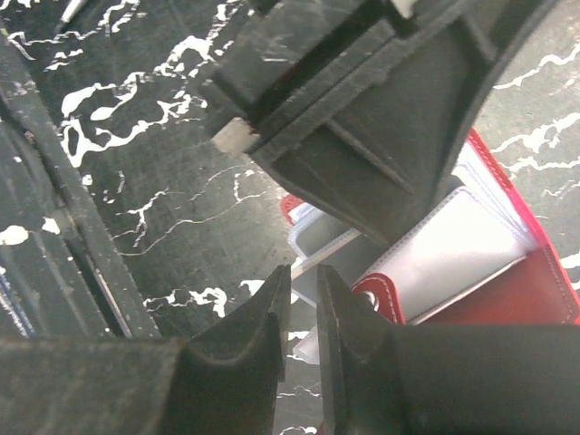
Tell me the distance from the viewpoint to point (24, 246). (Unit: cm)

27.4 cm

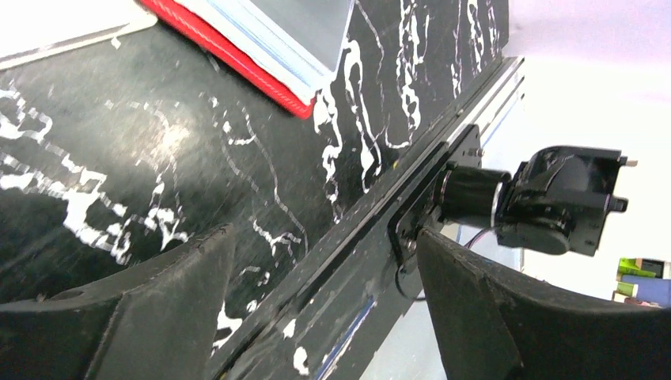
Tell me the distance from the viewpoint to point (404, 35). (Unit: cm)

27.9 cm

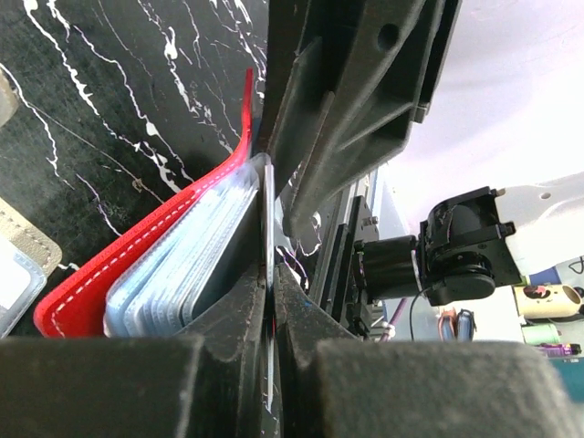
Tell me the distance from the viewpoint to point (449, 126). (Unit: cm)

59.9 cm

